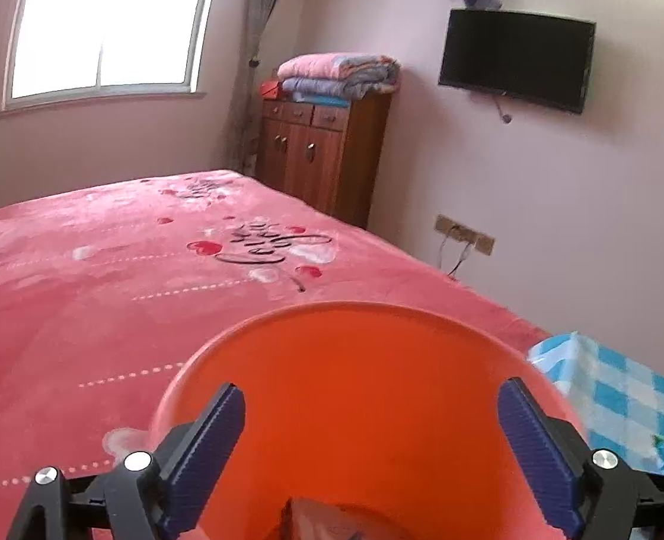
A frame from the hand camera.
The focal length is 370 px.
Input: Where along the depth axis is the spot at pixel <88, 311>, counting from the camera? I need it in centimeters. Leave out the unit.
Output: 54.8
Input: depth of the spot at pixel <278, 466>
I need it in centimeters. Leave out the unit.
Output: 23.4
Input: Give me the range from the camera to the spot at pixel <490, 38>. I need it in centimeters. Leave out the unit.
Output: 128.2
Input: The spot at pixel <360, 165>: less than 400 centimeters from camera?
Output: Yes
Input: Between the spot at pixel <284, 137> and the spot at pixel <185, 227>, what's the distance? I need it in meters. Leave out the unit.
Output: 1.481
